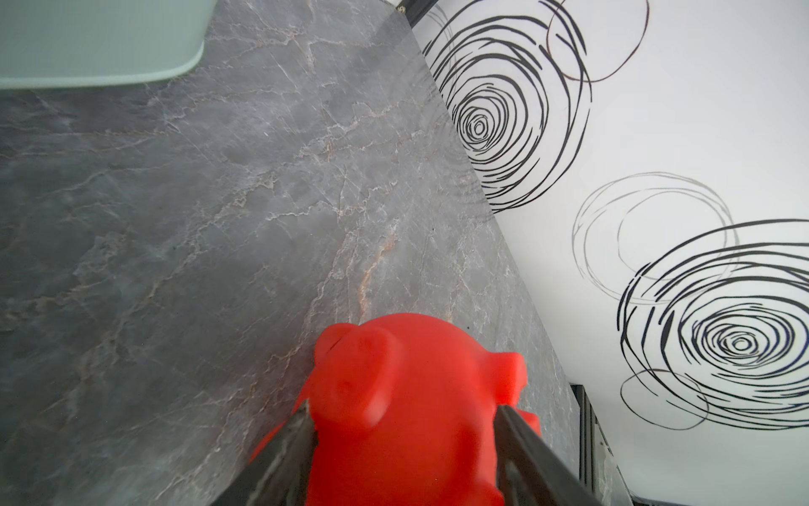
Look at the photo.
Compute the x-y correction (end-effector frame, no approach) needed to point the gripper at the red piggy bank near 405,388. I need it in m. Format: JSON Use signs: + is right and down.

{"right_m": 0.001, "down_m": -0.005}

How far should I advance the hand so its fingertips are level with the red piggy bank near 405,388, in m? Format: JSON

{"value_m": 0.006}

